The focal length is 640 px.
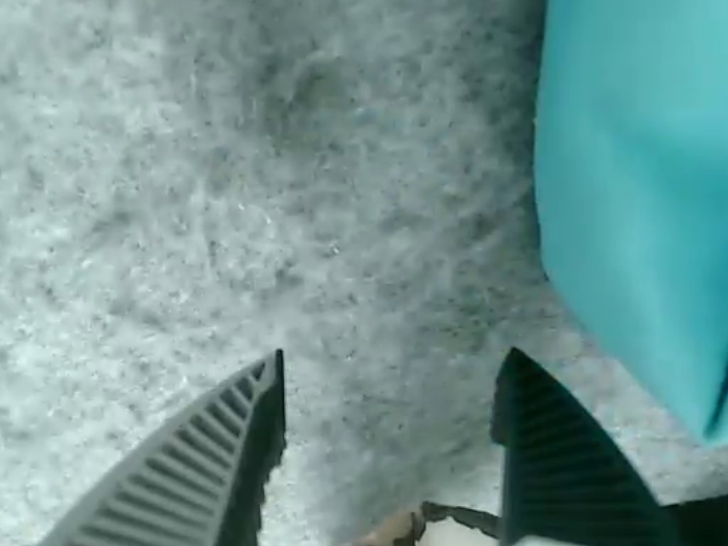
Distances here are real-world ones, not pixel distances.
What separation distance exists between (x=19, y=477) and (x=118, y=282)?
9.1 centimetres

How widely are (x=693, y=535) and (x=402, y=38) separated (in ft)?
0.783

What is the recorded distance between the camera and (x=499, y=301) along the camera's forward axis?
0.179 m

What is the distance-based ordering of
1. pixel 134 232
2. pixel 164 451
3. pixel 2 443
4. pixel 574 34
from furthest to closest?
pixel 2 443 → pixel 134 232 → pixel 574 34 → pixel 164 451

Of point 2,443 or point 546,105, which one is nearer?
point 546,105

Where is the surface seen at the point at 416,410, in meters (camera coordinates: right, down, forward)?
(0.017, 0.044, 0.205)

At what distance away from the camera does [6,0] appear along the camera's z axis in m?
0.117

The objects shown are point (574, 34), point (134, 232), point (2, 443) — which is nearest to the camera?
point (574, 34)

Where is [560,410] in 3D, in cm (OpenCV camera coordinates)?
(3.3, 2.3, 10.9)

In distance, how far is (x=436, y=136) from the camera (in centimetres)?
14.5

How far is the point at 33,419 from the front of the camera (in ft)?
0.614

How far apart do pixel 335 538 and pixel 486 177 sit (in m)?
0.161

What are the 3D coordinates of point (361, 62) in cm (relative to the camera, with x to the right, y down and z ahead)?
(-0.1, -4.4, 13.2)

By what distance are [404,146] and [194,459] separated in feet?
0.272

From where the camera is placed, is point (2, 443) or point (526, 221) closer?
point (526, 221)

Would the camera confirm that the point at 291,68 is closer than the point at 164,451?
No

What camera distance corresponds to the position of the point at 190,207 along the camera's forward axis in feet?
0.488

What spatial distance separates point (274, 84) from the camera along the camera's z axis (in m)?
0.133

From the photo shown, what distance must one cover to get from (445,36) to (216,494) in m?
0.097

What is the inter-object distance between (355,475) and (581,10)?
0.539 ft

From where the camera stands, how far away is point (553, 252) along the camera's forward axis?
0.148m

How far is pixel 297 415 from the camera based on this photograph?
199 mm

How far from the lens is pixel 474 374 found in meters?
0.197
